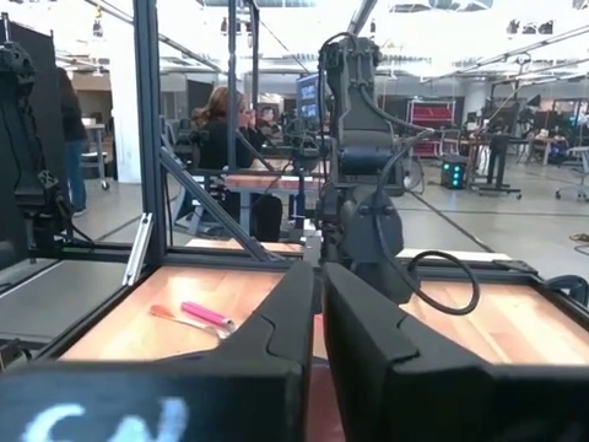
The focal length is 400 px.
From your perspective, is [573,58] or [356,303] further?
[573,58]

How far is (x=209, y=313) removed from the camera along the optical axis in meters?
0.593

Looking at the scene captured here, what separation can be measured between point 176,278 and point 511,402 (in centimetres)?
73.2

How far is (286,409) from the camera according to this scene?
0.110ft

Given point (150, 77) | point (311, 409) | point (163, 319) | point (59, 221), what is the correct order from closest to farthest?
point (311, 409) < point (163, 319) < point (150, 77) < point (59, 221)

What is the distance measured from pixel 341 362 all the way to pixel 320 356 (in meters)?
0.436

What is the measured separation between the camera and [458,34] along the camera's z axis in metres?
3.994

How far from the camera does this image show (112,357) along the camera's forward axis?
0.481 metres

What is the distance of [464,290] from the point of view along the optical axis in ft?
2.349

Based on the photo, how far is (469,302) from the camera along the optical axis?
26.29 inches

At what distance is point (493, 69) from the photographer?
4166 mm

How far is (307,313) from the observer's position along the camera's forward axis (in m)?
0.074

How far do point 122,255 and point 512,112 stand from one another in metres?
4.546

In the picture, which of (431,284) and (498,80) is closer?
(431,284)

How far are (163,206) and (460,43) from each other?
4.190m

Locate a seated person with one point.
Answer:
[220, 129]

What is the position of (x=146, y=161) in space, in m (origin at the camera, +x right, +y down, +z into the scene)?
(-0.272, -0.110, 0.716)

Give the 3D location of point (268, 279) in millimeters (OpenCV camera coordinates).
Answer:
(-50, 107, 731)
